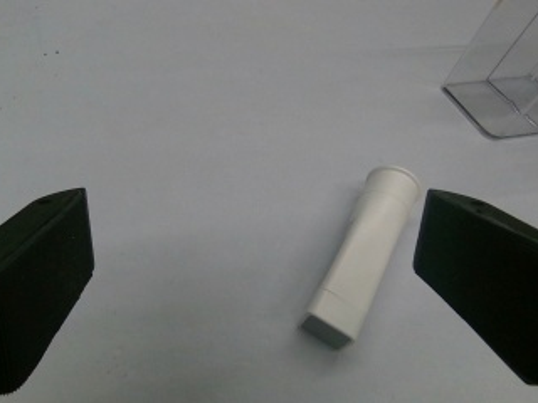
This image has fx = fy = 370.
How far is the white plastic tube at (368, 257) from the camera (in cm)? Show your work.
True size ≈ 1.9 cm
Edges: (342, 246), (385, 265)
Size in the image = √((385 − 342)² + (265 − 246)²) = 47 px
Distance = focal length × true size / size in the image = 370 × 1.9 / 47 = 15.0 cm
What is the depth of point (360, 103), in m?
0.251
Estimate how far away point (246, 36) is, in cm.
29.1
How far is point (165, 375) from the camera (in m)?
0.138
